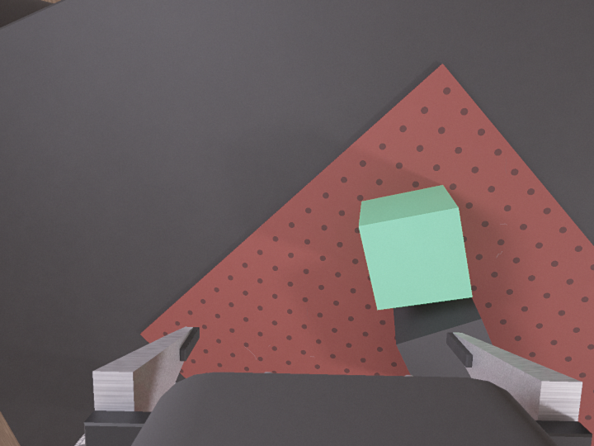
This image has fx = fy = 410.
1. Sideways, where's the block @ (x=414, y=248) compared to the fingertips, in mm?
right 54
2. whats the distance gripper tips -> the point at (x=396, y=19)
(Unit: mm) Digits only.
189
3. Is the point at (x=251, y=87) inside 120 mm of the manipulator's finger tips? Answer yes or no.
No.
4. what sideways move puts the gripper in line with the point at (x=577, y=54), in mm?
right 147
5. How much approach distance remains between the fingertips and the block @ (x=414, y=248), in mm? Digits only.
65
